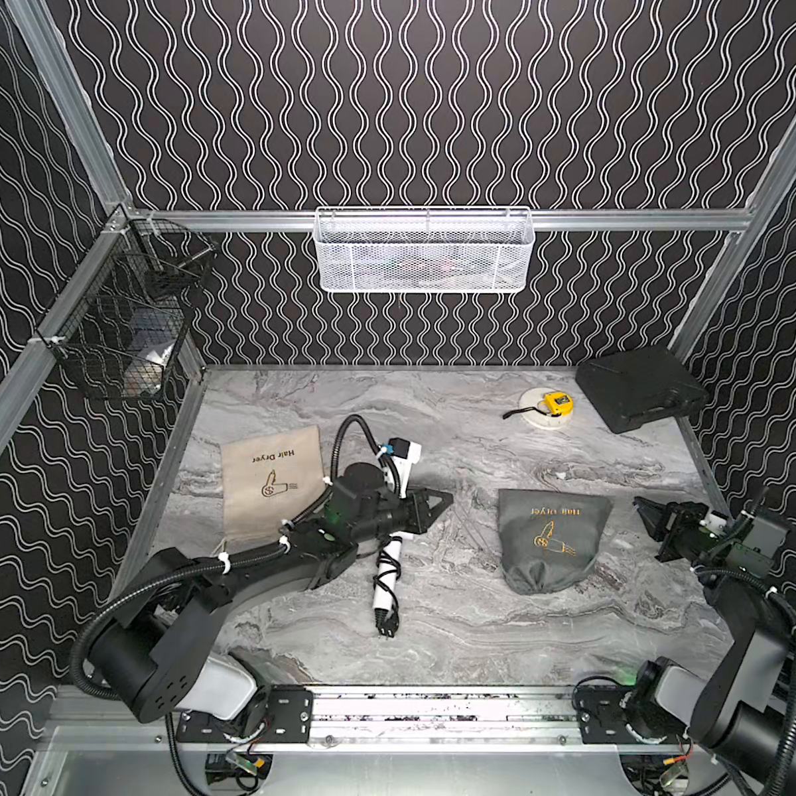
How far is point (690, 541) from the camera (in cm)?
74.9
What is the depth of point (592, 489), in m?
1.016
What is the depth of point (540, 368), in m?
1.276
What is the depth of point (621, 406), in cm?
108.4
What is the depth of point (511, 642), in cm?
83.3
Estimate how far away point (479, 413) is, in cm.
114.5
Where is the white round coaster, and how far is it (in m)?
(533, 397), 1.168 m
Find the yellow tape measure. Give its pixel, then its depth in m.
(560, 403), 1.128 m
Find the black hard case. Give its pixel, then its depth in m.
(657, 382), 1.143 m
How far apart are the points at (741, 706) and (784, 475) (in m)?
0.593
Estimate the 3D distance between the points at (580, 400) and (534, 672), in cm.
61.4
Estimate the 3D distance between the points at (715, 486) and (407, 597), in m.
0.725
